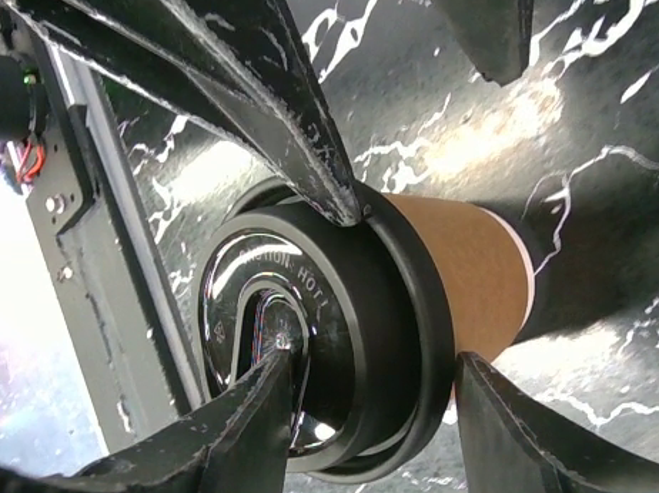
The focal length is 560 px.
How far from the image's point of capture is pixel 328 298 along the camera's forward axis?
0.433 ft

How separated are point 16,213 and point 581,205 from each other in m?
0.49

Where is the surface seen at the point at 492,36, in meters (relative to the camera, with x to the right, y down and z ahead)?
(0.040, -0.052, 0.138)

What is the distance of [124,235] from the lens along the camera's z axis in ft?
1.33

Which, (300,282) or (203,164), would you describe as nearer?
(300,282)

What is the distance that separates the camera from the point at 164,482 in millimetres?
65

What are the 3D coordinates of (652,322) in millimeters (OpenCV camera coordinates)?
(108, 25, 176)

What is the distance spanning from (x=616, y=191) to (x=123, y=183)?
12.67 inches

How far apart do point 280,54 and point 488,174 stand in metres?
0.14

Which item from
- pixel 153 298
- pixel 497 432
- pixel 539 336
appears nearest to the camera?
pixel 497 432

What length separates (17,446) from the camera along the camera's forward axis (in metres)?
0.61

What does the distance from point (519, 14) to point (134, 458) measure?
120 mm

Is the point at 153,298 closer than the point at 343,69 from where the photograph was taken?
No

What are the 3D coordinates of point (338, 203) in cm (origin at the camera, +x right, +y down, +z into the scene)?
(0.2, -0.9, 12.1)

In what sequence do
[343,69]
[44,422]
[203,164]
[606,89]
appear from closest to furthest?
[606,89]
[343,69]
[203,164]
[44,422]

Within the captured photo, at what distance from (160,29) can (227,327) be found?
8.3cm

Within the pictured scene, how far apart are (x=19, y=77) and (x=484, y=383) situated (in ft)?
1.42

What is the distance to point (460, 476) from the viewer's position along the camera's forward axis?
23.5 centimetres

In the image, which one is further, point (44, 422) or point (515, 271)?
point (44, 422)

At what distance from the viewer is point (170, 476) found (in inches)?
2.72

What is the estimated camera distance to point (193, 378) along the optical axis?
0.38m

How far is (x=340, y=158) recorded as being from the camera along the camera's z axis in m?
0.11

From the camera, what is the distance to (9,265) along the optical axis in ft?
1.81
